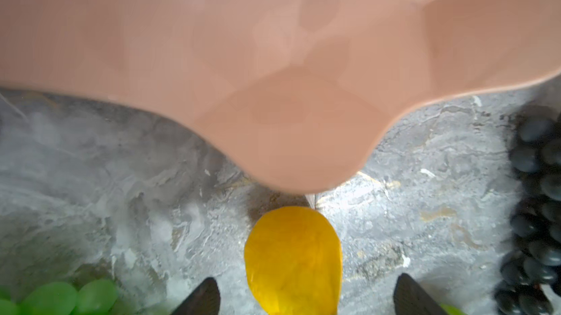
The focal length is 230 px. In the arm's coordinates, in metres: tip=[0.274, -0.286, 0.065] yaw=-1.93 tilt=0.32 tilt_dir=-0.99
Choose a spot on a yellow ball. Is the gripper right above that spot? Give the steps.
Yellow ball: pixel (293, 265)
Spot straight below the gripper: (303, 286)
Gap right in the image ≈ -0.003 m
Gap up in the image ≈ 0.005 m
Image right, in the arm's axes = (cos(yaw), sin(yaw)) = (cos(-1.93), sin(-1.93)) = (-0.352, -0.936)
Image up, in the arm's axes = (-sin(yaw), cos(yaw)) = (0.936, -0.352)
Move = gap right * image right + gap up * image up = -0.003 * (-0.352, -0.936) + 0.005 * (0.936, -0.352) = (0.006, 0.001) m
Target = tip + move = (0.274, -0.286) + (0.006, 0.001) = (0.280, -0.285) m
Length of the move = sqrt(0.006^2 + 0.001^2) = 0.006 m
Lined up (within 0.02 m)? 0.006 < 0.02, so yes
